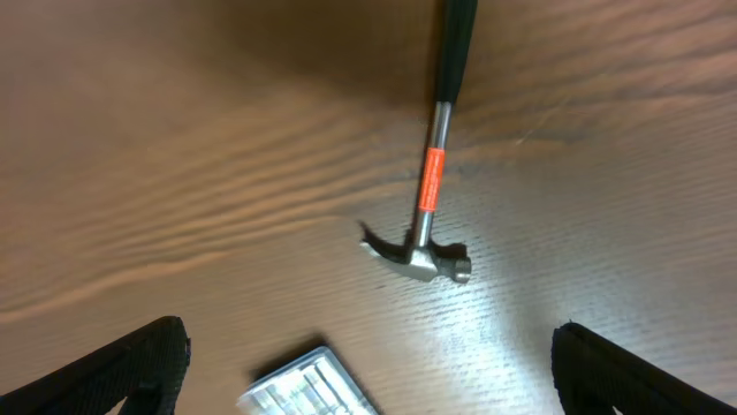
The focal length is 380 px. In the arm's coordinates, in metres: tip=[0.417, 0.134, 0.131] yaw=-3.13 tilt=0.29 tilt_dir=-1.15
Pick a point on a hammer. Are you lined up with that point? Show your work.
Hammer: at (420, 259)
Going straight down, the gripper lands at: (396, 220)
Offset right in the picture ≈ 0.015 m
Offset up in the picture ≈ -0.021 m
Picture right, in the arm's axes = (cos(yaw), sin(yaw)) = (cos(-3.13), sin(-3.13)) = (-1.000, -0.012)
Picture up, in the arm's axes = (-sin(yaw), cos(yaw)) = (0.012, -1.000)
Move = offset right × picture right + offset up × picture up = 0.015 × (-1.000, -0.012) + (-0.021) × (0.012, -1.000) = (-0.015, 0.021) m
New position = tip + move = (0.417, 0.134) + (-0.015, 0.021) = (0.402, 0.155) m
Distance to move = √((-0.015)² + 0.021²) = 0.026 m
Lined up (within 0.02 m)? 0.026 ≥ 0.02, so no
